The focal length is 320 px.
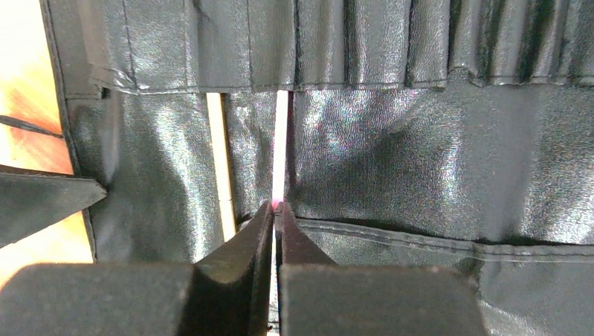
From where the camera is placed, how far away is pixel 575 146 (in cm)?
12.3

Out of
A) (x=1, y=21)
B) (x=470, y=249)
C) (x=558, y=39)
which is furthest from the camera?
(x=1, y=21)

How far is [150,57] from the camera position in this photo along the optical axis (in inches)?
6.18

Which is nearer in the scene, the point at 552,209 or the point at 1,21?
the point at 552,209

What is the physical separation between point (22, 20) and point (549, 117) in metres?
0.27

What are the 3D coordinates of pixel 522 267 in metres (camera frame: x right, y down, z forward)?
(0.097, 0.043, 0.138)

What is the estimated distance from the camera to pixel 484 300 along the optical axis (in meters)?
0.14

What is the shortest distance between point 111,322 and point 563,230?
16.2 cm

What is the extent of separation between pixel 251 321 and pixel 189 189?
127mm

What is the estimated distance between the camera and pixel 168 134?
0.549 ft

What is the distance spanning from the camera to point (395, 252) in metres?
0.15

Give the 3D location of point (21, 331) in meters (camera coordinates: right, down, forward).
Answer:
(-0.025, 0.015, 0.028)

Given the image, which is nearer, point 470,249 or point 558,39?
point 558,39

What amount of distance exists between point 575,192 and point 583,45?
0.05 meters

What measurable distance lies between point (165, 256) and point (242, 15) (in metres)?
0.14

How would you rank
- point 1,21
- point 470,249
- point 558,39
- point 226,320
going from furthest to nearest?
1. point 1,21
2. point 470,249
3. point 558,39
4. point 226,320

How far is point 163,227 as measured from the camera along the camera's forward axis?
184mm

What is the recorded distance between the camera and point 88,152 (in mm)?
190

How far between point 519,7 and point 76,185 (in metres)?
0.23

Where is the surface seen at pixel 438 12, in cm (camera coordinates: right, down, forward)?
(5.4, -6.0, 12.2)

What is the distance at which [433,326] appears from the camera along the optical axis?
30mm

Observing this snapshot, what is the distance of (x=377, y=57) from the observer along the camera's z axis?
132 mm

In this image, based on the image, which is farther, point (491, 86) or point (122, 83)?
point (122, 83)
